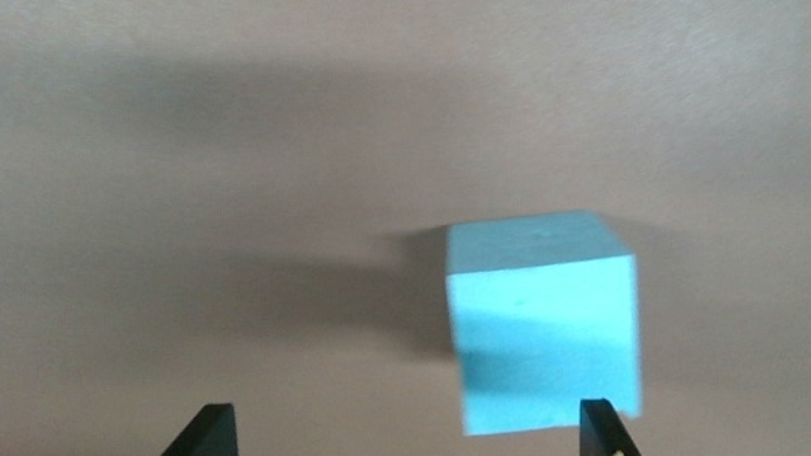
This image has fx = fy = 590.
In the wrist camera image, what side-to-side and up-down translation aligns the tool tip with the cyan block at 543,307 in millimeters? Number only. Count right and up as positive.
(43, 19)
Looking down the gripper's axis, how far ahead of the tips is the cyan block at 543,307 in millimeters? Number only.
34
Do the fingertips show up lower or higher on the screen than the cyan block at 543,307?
lower
